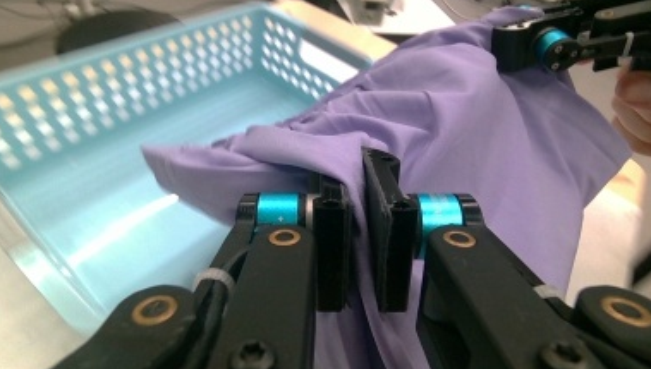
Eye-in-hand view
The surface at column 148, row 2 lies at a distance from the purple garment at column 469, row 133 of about 227.2 cm.
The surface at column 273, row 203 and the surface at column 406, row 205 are 3.0 cm apart.
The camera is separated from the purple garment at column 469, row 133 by 14.0 cm.
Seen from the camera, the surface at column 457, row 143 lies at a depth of 13.6 cm.
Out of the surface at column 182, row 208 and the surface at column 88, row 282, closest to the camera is the surface at column 88, row 282.
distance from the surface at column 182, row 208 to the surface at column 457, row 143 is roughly 23.3 cm
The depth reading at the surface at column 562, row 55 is 17.4 cm.
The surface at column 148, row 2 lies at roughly 194.3 cm from the camera.
